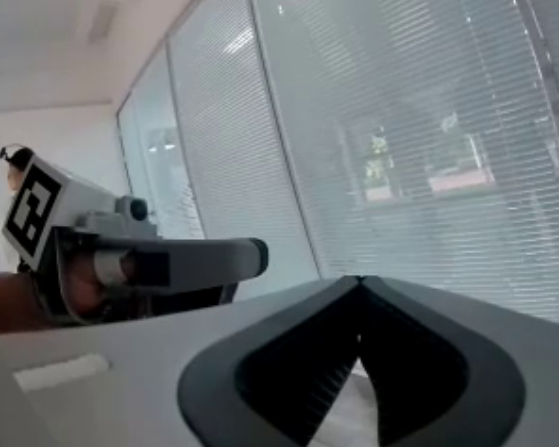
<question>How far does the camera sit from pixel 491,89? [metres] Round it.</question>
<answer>roughly 0.6 metres</answer>
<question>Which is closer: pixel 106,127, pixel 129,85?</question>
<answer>pixel 129,85</answer>
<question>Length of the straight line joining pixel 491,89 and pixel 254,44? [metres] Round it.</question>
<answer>roughly 1.1 metres</answer>
